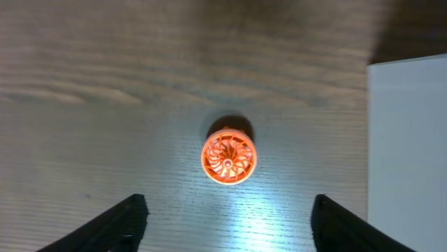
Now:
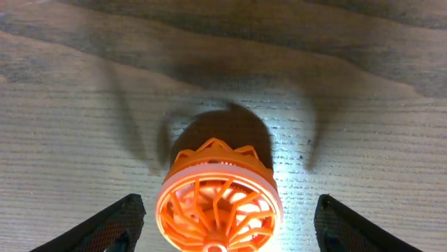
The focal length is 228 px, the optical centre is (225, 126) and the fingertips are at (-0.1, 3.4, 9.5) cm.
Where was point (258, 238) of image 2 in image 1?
[247, 166]
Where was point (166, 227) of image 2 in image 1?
[205, 163]
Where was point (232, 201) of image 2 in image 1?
[234, 146]
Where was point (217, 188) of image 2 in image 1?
[229, 140]
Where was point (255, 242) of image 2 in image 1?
[245, 169]
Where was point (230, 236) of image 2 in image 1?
[234, 158]
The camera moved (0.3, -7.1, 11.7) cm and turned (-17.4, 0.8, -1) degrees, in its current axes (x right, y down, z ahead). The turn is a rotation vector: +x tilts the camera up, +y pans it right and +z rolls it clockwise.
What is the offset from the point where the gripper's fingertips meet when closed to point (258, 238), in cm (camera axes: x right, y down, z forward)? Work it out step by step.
Match in image 1: (247, 166)
Lens distortion: small
With the camera's turn undone = (247, 166) rotated by (17.4, -0.8, 1) degrees = (244, 97)
Shift in y = 97 - 238 = -141 px
Pixels from centre = 97 - 126 = -29 px
Depth = (focal length × move down - pixels from centre × move ahead) / shift = (228 × (-7.1) - (-29) × 11.7) / (-141) = (-1618.8 - (-339.3)) / (-141) = -1279.5 / (-141) = 9.1 cm
Right of the camera = (x - centre x) × depth / focal length = (258 - 225) × 9.1 / 228 = 1.3 cm
Down from the camera = (y - centre y) × depth / focal length = (238 - 126) × 9.1 / 228 = 4.5 cm
From the fingertips = (right, down, depth) - fingertips = (1.3, 4.5, 9.1) - (-0.1, 3.4, 9.5) = (1.4, 1.1, -0.4) cm
Would closing now pinch that exact spot? yes
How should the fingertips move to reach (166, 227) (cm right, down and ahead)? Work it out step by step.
Match in image 1: (205, 163)
Lens distortion: small
With the camera's turn undone = (205, 163) rotated by (17.4, -0.8, 1) degrees = (202, 93)
Shift in y = 93 - 227 = -134 px
Pixels from centre = 93 - 126 = -33 px
Depth = (focal length × move down - pixels from centre × move ahead) / shift = (228 × (-7.1) - (-33) × 11.7) / (-134) = (-1618.8 - (-386.1)) / (-134) = -1232.7 / (-134) = 9.2 cm
Right of the camera = (x - centre x) × depth / focal length = (166 - 225) × 9.2 / 228 = -2.4 cm
Down from the camera = (y - centre y) × depth / focal length = (227 - 126) × 9.2 / 228 = 4.1 cm
From the fingertips = (right, down, depth) - fingertips = (-2.4, 4.1, 9.2) - (-0.1, 3.4, 9.5) = (-2.3, 0.7, -0.3) cm
Would closing now pinch that exact spot? maybe
